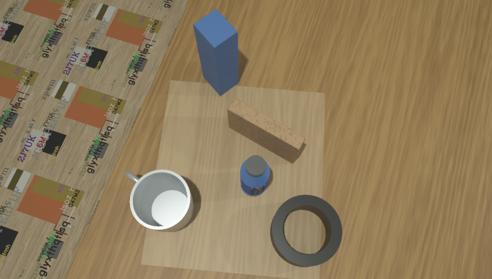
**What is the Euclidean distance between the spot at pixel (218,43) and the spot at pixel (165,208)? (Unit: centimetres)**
29.0

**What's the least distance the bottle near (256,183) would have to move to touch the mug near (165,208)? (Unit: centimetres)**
8.0

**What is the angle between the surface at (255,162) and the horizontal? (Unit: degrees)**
0

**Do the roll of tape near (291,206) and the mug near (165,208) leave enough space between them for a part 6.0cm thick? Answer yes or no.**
yes

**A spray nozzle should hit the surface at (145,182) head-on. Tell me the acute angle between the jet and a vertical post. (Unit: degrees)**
88

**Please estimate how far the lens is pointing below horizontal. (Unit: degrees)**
72

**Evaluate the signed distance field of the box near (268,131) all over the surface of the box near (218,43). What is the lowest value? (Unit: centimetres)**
5.0

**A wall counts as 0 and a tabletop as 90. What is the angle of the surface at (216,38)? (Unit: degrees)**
90

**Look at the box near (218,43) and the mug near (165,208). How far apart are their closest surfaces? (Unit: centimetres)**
17.9

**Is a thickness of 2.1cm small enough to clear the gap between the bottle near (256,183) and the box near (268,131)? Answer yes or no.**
yes

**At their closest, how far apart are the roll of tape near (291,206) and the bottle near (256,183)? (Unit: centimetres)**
3.9

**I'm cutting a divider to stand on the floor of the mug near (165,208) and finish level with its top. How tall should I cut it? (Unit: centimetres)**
9.7

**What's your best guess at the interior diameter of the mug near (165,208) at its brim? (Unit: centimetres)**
8.0

